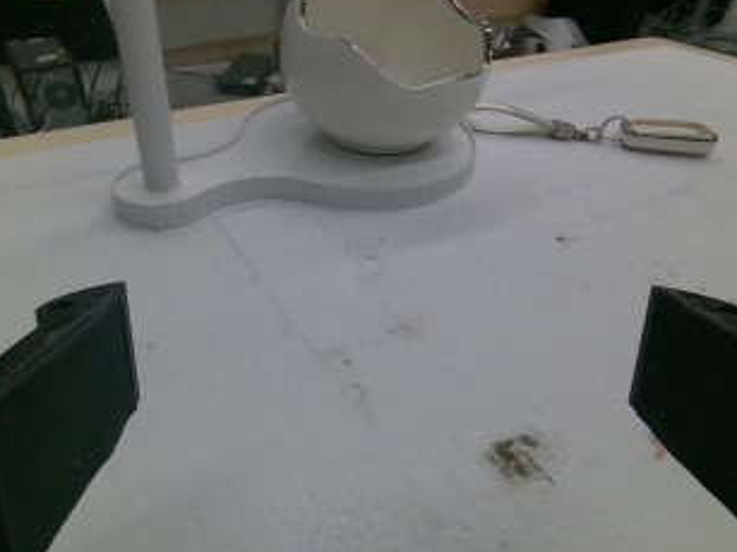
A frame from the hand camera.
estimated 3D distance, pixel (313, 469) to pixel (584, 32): 364.0 centimeters
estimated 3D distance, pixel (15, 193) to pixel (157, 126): 11.3 centimeters
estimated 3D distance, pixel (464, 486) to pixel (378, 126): 21.0 centimeters
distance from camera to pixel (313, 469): 18.4 centimeters
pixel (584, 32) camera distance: 321.4 centimeters
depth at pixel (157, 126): 27.6 centimeters
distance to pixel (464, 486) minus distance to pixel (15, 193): -12.2 centimeters
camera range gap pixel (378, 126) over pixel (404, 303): 5.7 centimeters
